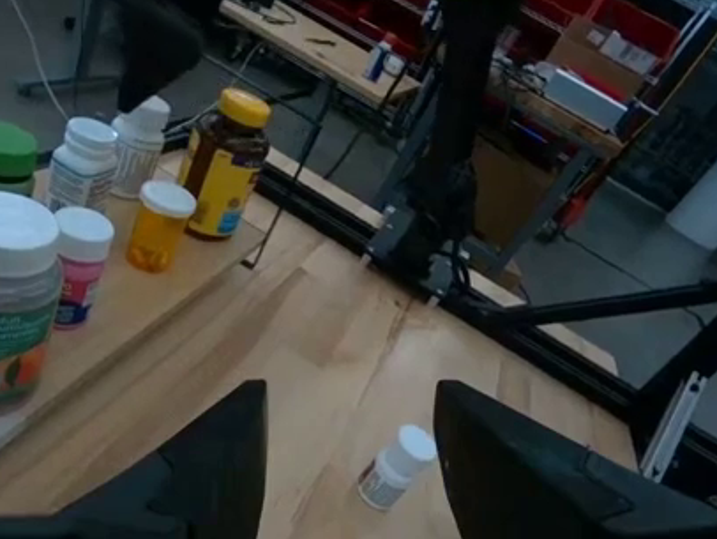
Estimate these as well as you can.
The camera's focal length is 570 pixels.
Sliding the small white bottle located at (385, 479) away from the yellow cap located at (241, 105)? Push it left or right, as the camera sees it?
right
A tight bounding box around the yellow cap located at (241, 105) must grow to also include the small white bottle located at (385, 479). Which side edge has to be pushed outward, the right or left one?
right
